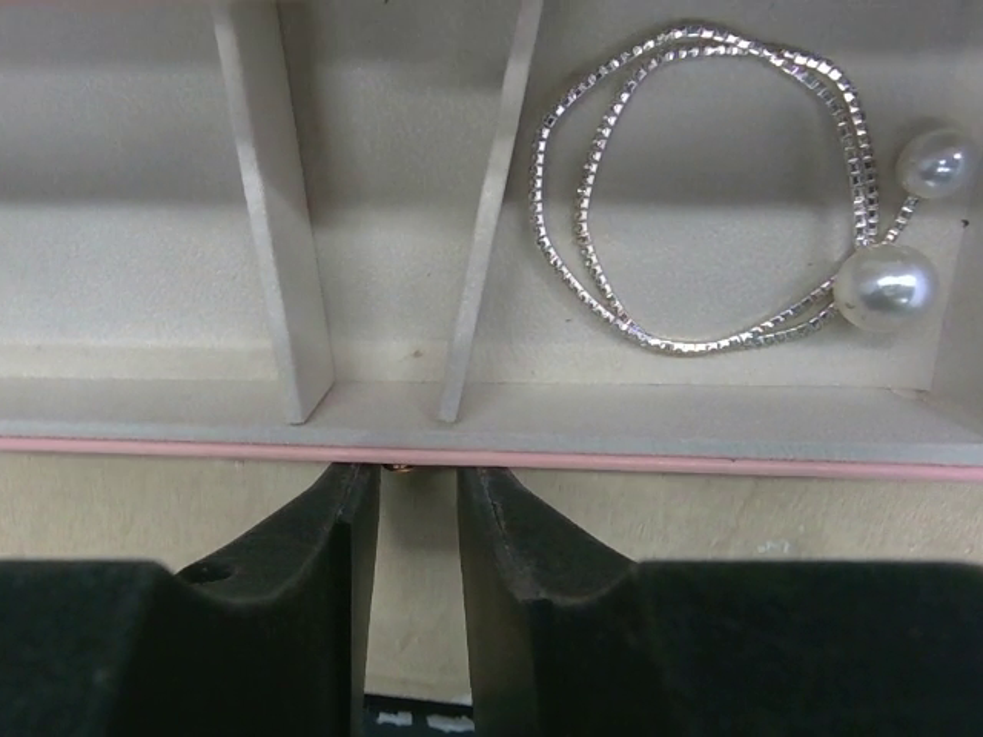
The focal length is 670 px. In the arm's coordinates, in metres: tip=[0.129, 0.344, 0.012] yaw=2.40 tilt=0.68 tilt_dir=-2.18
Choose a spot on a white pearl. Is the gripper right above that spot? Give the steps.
White pearl: pixel (883, 290)
Going straight down, the gripper lands at: (416, 447)
Gap right in the picture ≈ 0.091 m
Gap up in the picture ≈ 0.036 m
Picture right, in the arm's axes = (cos(yaw), sin(yaw)) = (cos(2.40), sin(2.40)) = (-0.737, 0.675)
Picture up, in the arm's axes = (-sin(yaw), cos(yaw)) = (-0.675, -0.737)
Move = gap right · picture right + gap up · picture up = 0.091 · (-0.737, 0.675) + 0.036 · (-0.675, -0.737) = (-0.091, 0.035) m
New position = tip + move = (0.129, 0.344) + (-0.091, 0.035) = (0.038, 0.379) m
Length of the move = √((-0.091)² + 0.035²) = 0.097 m
Lined up (within 0.02 m)? 0.097 ≥ 0.02, so no
